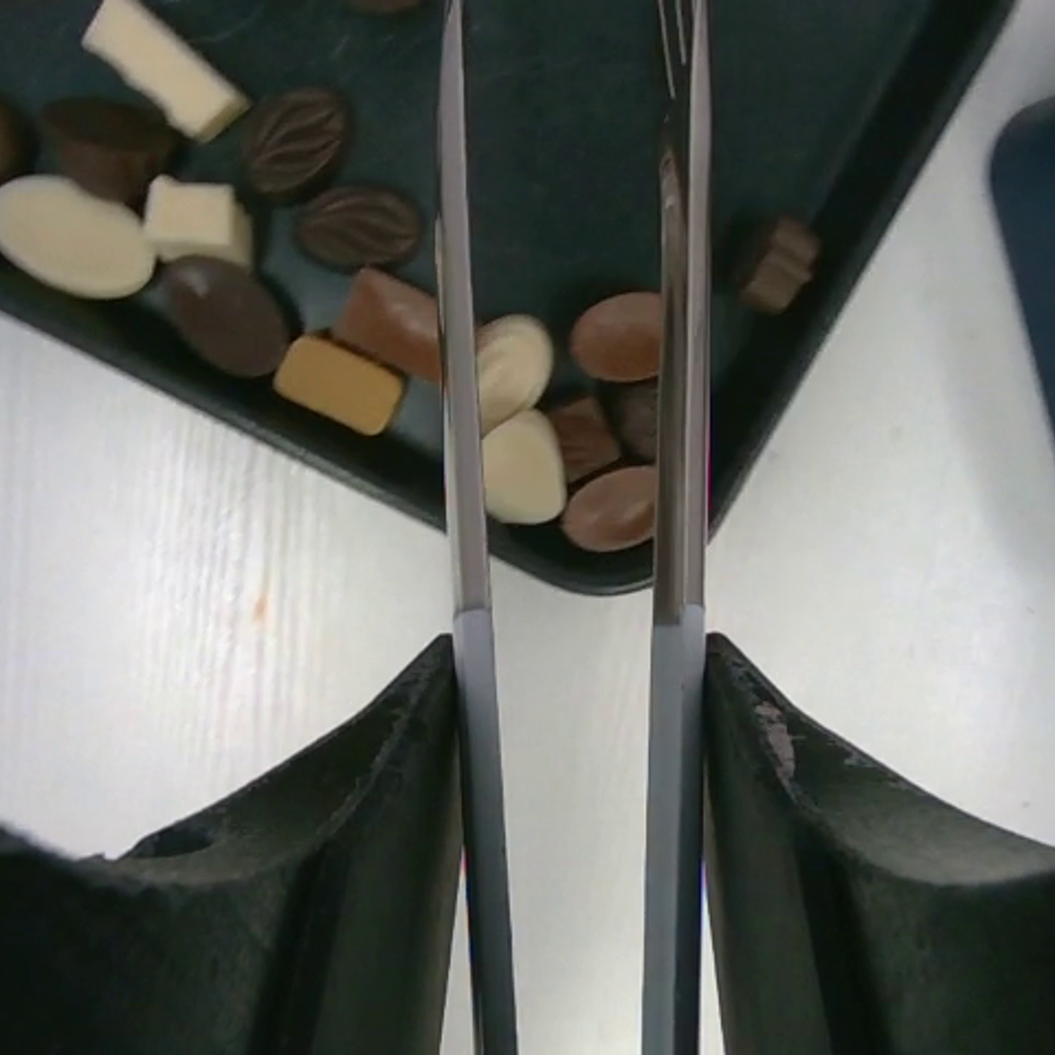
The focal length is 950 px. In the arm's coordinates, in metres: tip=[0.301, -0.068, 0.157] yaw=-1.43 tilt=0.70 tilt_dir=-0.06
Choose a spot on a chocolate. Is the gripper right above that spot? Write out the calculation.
Chocolate: pixel (220, 306)
Going straight down, the gripper lands at: (512, 510)
Error right in the picture ≈ -0.076 m
Error up in the picture ≈ 0.057 m
Picture right, in the arm's axes = (cos(yaw), sin(yaw)) = (cos(-1.43), sin(-1.43)) = (0.140, -0.990)
Picture up, in the arm's axes = (-sin(yaw), cos(yaw)) = (0.990, 0.140)
Move = error right · picture right + error up · picture up = -0.076 · (0.140, -0.990) + 0.057 · (0.990, 0.140) = (0.046, 0.083) m
Goal = tip + move = (0.301, -0.068) + (0.046, 0.083) = (0.347, 0.015) m
Length of the move = √(0.046² + 0.083²) = 0.095 m
Lined up (within 0.02 m)? 0.095 ≥ 0.02, so no
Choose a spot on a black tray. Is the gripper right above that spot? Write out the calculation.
Black tray: pixel (842, 71)
Going straight down, the gripper lands at: (512, 510)
Error right in the picture ≈ 0.103 m
Error up in the picture ≈ 0.126 m
Picture right, in the arm's axes = (cos(yaw), sin(yaw)) = (cos(-1.43), sin(-1.43)) = (0.140, -0.990)
Picture up, in the arm's axes = (-sin(yaw), cos(yaw)) = (0.990, 0.140)
Move = error right · picture right + error up · picture up = 0.103 · (0.140, -0.990) + 0.126 · (0.990, 0.140) = (0.139, -0.084) m
Goal = tip + move = (0.301, -0.068) + (0.139, -0.084) = (0.440, -0.152) m
Length of the move = √(0.139² + (-0.084)²) = 0.162 m
Lined up (within 0.02 m)? 0.162 ≥ 0.02, so no
